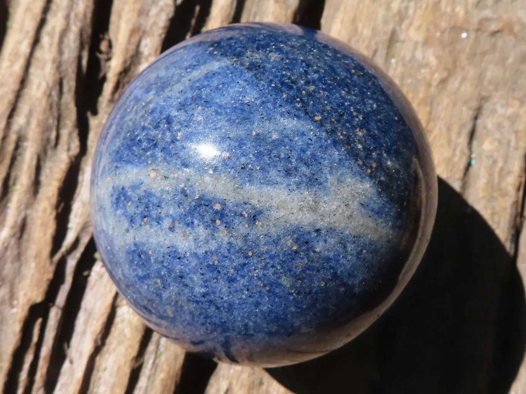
### What's the grasp width for the blue sphere seen at (262, 194)? No need to be exact.
The real width of the blue sphere seen at (262, 194) is roughly 2 inches.

